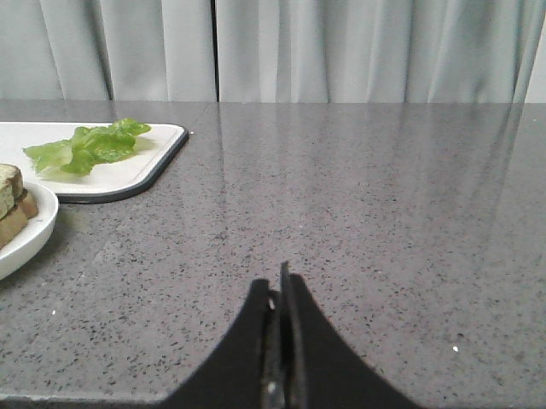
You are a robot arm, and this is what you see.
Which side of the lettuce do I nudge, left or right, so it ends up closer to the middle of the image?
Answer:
left
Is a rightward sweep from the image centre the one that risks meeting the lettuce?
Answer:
no
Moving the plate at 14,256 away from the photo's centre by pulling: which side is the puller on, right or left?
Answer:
left
